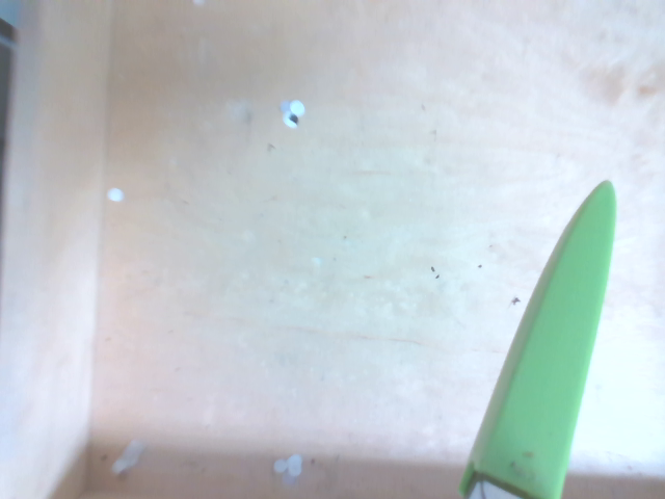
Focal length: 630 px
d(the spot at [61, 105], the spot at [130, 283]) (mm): 116
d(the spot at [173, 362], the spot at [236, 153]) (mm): 138
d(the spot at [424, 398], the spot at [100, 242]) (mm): 225
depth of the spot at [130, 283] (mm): 398
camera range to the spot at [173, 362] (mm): 399
